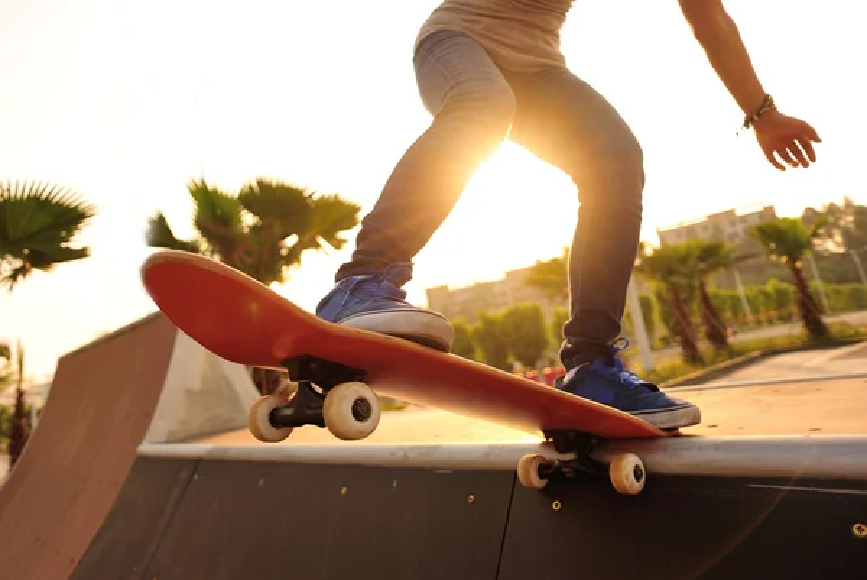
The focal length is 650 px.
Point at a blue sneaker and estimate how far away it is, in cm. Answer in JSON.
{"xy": [627, 392], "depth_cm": 106.3}
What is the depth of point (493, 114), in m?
1.047
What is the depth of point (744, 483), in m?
0.802
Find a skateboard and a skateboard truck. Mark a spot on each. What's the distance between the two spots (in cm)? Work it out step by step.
Skateboard: pixel (376, 372), depth ≈ 92.5 cm
Skateboard truck: pixel (317, 402), depth ≈ 88.1 cm
Offset in the image plane ≈ 8.4 cm
Depth offset = 92.5 − 88.1 = 4.4 cm
Total distance = √(offset in the image plane² + depth offset²) = √(8.4² + 4.4²) = 9.5 cm
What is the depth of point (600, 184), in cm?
114.7
